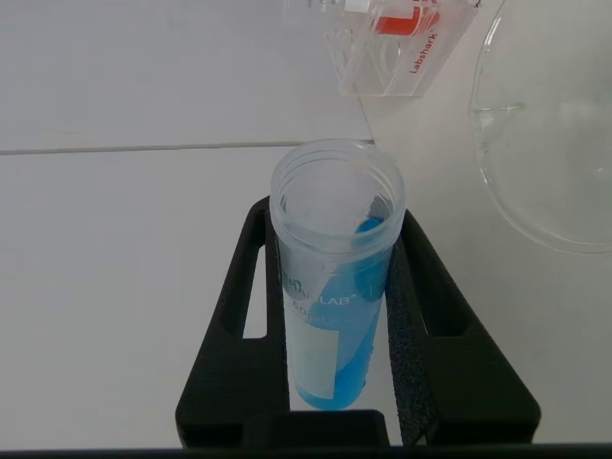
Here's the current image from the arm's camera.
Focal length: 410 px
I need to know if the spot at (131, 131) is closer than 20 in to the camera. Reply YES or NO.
YES.
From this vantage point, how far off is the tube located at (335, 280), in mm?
107
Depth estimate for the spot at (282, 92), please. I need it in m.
0.455
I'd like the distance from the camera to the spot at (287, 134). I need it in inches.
17.1
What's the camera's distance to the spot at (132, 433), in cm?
29.1
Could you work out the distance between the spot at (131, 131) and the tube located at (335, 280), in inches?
13.7
